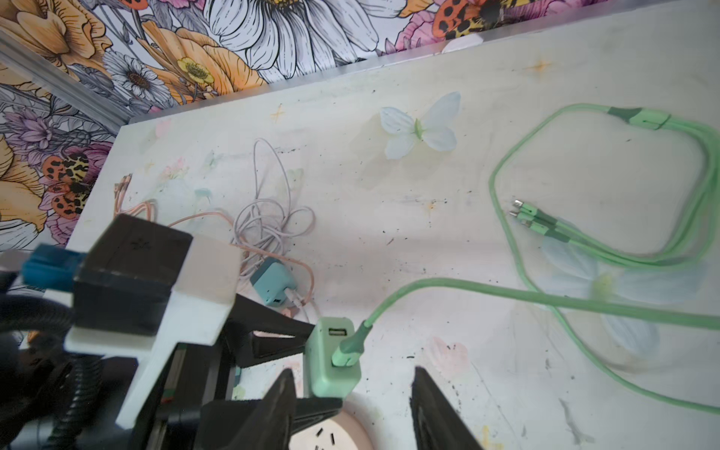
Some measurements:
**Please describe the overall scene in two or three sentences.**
A black gripper holds a small green block-shaped item with a green cord plugged into it, above a pale surface decorated with faded butterflies and flowers. Another green cord lies looped on the right, while thin white and pinkish cables are gathered on the left near a small bluish block. Boldly patterned floral material is visible along the top and left edges.

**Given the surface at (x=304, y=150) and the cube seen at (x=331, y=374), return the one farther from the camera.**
The surface at (x=304, y=150).

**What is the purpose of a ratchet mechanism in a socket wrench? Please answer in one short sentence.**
It allows the fastener to be turned in one direction without repositioning the wrench after each stroke.

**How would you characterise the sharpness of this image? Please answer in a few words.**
Somewhat soft, slightly blurred

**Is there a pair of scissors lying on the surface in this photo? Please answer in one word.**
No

